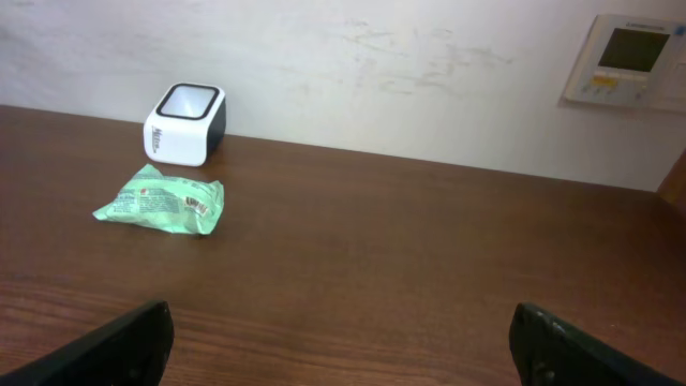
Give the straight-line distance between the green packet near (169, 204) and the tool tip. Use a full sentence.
The green packet near (169, 204) is located 12.3 in from the end effector's fingertips.

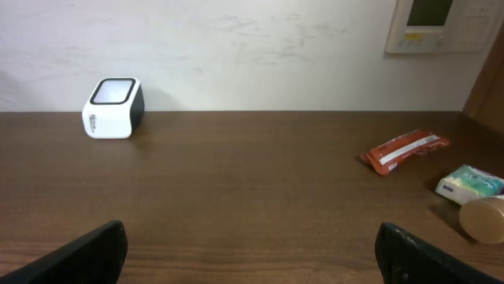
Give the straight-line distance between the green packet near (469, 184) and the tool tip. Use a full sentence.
The green packet near (469, 184) is located 15.1 in from the end effector's fingertips.

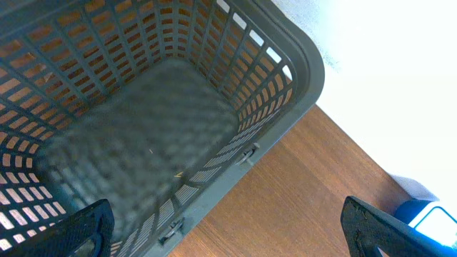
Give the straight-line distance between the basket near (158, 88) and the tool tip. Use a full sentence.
The basket near (158, 88) is located 17.3 in from the end effector's fingertips.

